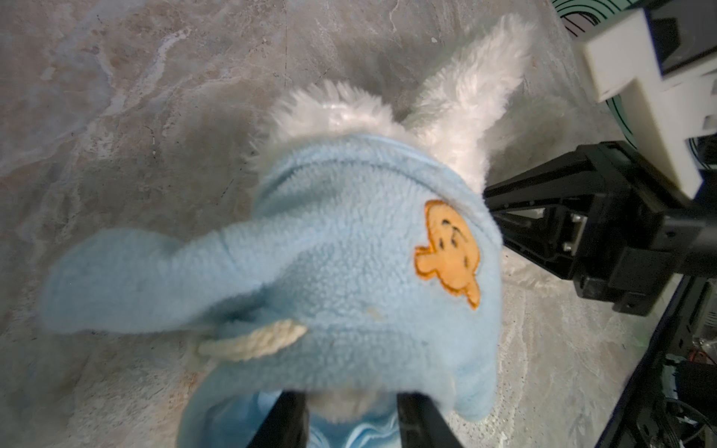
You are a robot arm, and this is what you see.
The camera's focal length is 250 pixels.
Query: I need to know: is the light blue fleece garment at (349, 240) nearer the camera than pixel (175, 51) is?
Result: Yes.
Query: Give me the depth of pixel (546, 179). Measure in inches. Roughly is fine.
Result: 7
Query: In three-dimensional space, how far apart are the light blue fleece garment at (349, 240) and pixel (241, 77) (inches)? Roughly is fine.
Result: 8
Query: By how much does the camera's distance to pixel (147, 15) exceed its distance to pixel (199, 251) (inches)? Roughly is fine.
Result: 5
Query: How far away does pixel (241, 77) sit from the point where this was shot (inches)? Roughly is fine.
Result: 8
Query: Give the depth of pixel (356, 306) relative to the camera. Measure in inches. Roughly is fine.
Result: 3
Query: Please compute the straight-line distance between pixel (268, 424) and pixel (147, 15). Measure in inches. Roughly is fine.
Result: 11
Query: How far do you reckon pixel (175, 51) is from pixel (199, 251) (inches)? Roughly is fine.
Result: 8
